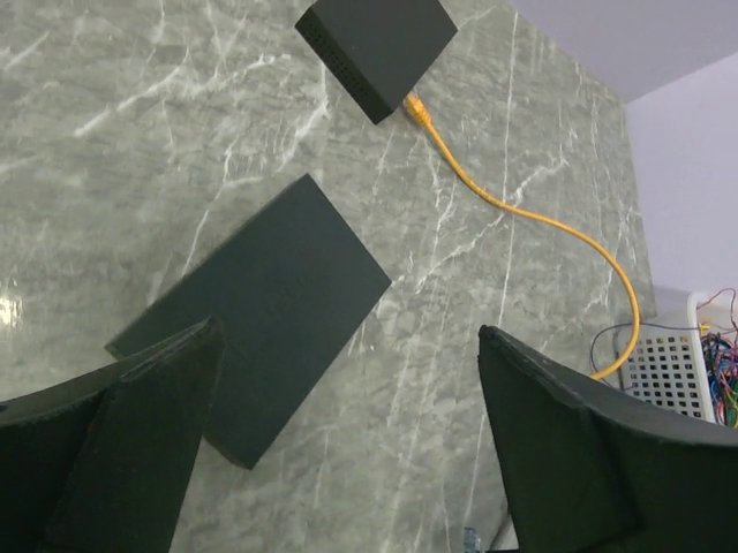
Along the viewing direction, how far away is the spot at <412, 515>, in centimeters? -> 33.6
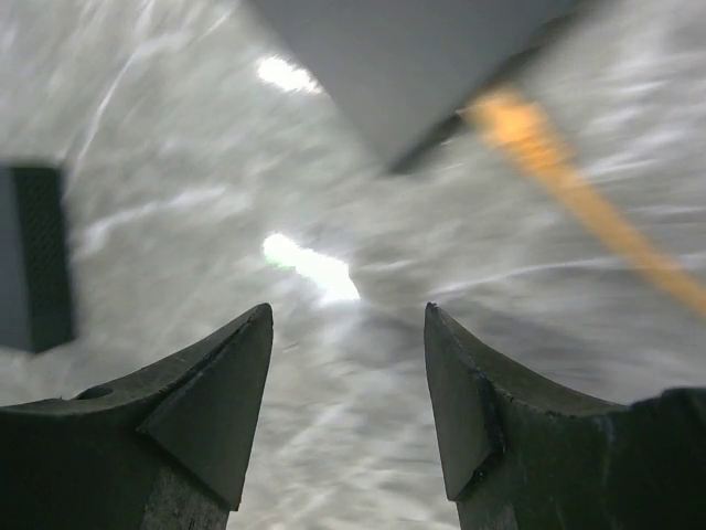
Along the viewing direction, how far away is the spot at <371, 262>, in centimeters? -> 18.5
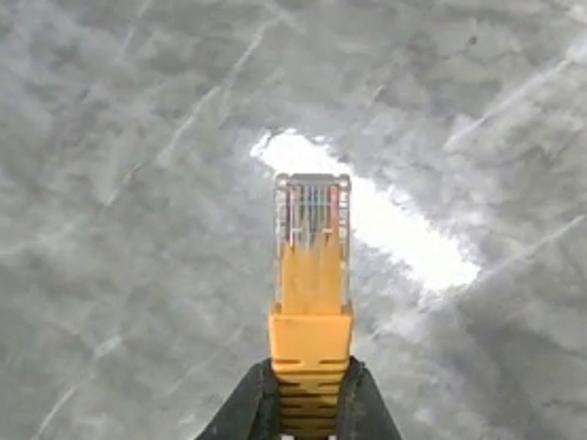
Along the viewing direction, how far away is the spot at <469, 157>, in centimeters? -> 18.1
